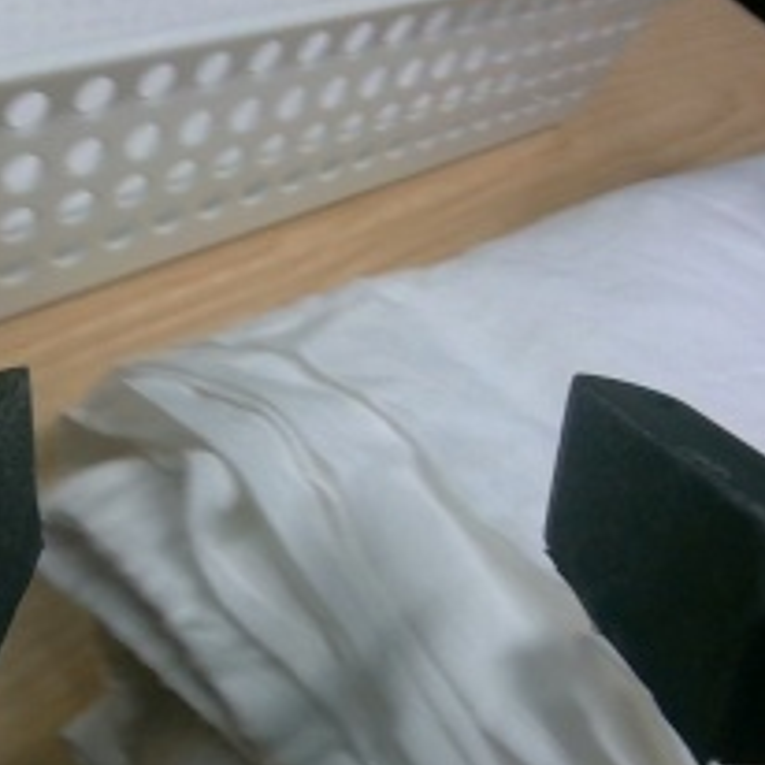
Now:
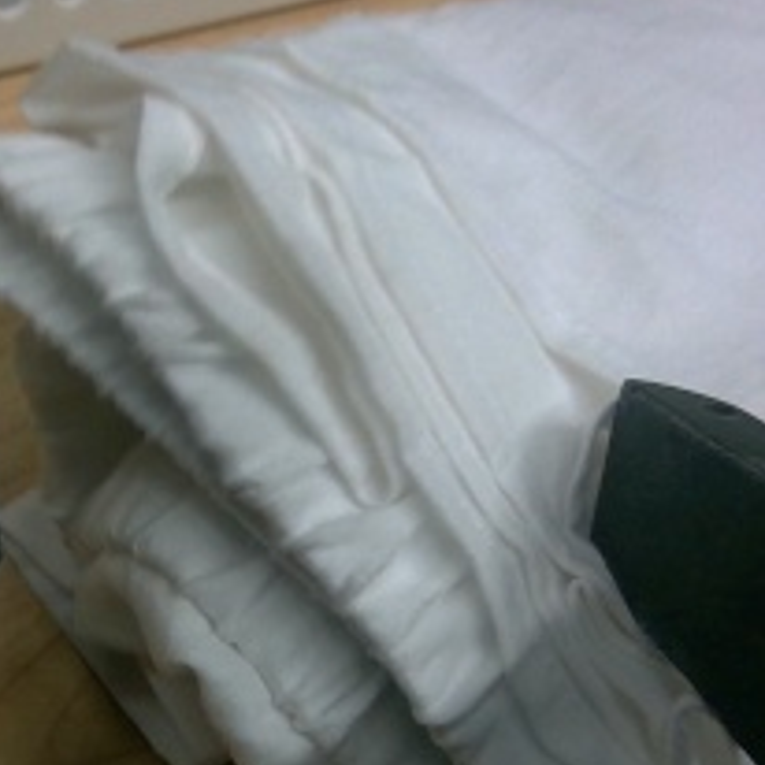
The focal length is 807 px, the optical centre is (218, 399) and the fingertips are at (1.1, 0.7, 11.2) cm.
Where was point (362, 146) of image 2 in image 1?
[360, 443]
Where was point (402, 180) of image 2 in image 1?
[394, 470]
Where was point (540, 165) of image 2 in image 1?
[519, 433]
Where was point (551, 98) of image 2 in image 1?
[526, 364]
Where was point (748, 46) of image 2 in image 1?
[689, 313]
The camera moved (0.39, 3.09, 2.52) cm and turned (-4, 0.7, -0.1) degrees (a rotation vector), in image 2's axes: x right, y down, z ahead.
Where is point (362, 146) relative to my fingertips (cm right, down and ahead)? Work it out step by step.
Match in image 1: (360, 443)
Lens distortion: small
Corrected for the turn = (360, 443) rotated by (4, -0.7, 0.1) degrees = (350, 387)
Disparity in y = 387 - 146 = 241 px
Pixels from centre = 387 - 399 = -12 px
Depth = (focal length * move down - pixels from centre * move ahead) / disparity = (807 * 3.09 - (-12) * 2.52) / 241 = (2493.63 - (-30.24)) / 241 = 2523.87 / 241 = 10.5 cm
Right of the camera = (x - centre x) * depth / focal length = (362 - 218) * 10.5 / 807 = 1.9 cm
Down from the camera = (y - centre y) * depth / focal length = (146 - 399) * 10.5 / 807 = -3.3 cm
Offset = (right, down, depth) - fingertips = (1.9, -3.3, 10.5) - (1.1, 0.7, 11.2) = (0.8, -4.0, -0.7) cm
Between the fingers? no
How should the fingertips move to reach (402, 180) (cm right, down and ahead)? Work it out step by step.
Match in image 1: (394, 470)
Lens distortion: small
Corrected for the turn = (394, 470) rotated by (4, -0.7, 0.1) degrees = (383, 414)
Disparity in y = 414 - 180 = 234 px
Pixels from centre = 414 - 399 = 15 px
Depth = (focal length * move down - pixels from centre * move ahead) / disparity = (807 * 3.09 - 15 * 2.52) / 234 = (2493.63 - 37.8) / 234 = 2455.83 / 234 = 10.5 cm
Right of the camera = (x - centre x) * depth / focal length = (402 - 218) * 10.5 / 807 = 2.4 cm
Down from the camera = (y - centre y) * depth / focal length = (180 - 399) * 10.5 / 807 = -2.8 cm
Offset = (right, down, depth) - fingertips = (2.4, -2.8, 10.5) - (1.1, 0.7, 11.2) = (1.3, -3.5, -0.7) cm
Between the fingers? no
